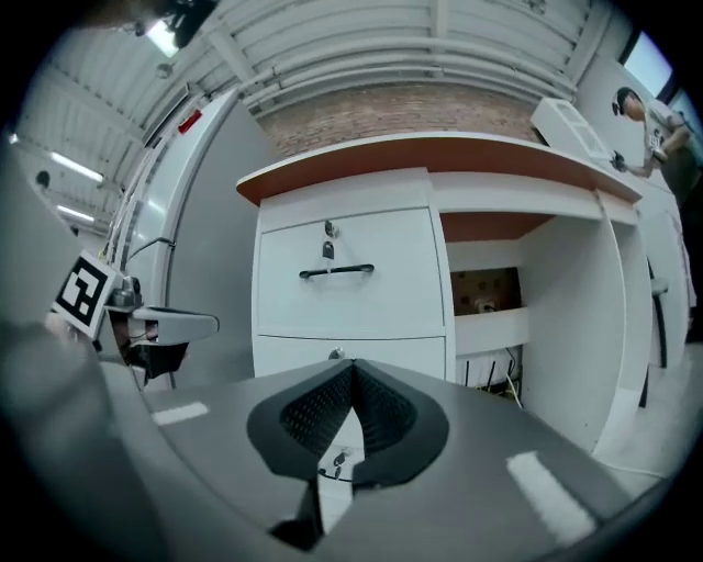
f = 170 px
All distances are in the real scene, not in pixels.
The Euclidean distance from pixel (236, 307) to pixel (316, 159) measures six hundred forty-three millimetres.
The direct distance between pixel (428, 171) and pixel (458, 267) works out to four hundred seventy-three millimetres.
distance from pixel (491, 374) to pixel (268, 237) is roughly nine hundred twenty-five millimetres
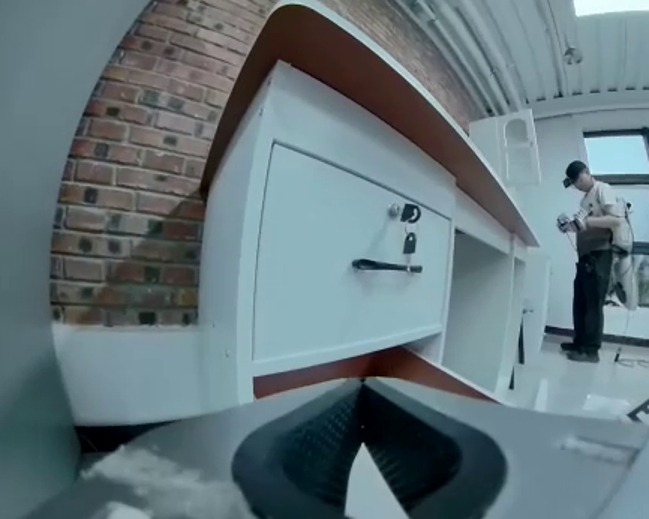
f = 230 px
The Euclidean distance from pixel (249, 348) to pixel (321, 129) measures one hundred ninety-seven millimetres.
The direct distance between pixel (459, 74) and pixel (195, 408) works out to two thousand nine hundred sixty-four millimetres.
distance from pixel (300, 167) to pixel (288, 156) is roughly thirteen millimetres
